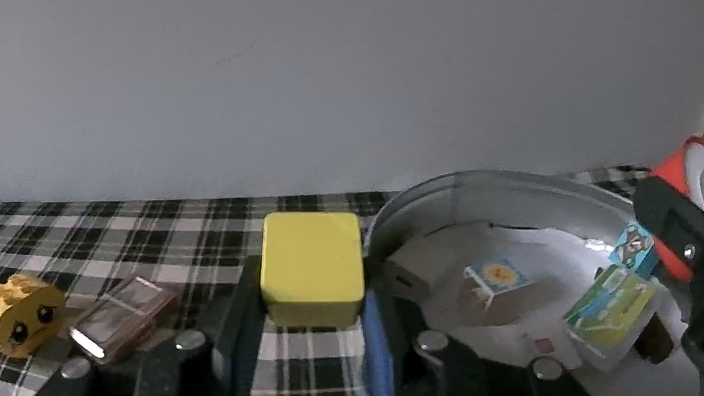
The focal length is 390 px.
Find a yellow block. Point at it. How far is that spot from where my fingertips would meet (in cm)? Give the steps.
Where the fingertips would meet: at (310, 270), depth ≈ 13.1 cm
Yellow block: at (310, 270), depth ≈ 10.5 cm
Ahead = object depth - fingertip depth = 10.5 - 13.1 = -2.6 cm
Right of the fingertips ≈ 0.0 cm
Down from the fingertips ≈ -0.7 cm
Total distance = sqrt(ahead^2 + right^2 + down^2) = sqrt((-2.6)^2 + 0.0^2 + (-0.7)^2) = 2.7 cm
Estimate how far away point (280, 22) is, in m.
0.328
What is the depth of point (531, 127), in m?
0.399
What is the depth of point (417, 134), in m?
0.387
